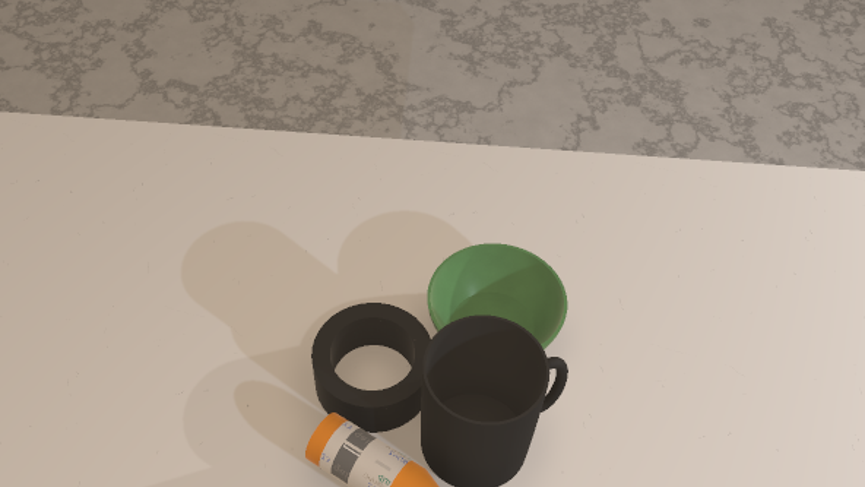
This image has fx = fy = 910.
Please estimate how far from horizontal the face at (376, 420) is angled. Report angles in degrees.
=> 90 deg
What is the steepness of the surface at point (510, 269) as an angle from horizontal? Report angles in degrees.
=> 64 deg
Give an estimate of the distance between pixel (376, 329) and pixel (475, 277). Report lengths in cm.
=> 11.7 centimeters
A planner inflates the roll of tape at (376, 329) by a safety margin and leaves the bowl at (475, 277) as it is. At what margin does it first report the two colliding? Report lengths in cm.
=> 0.9 centimeters
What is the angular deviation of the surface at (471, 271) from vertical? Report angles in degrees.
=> 27 deg
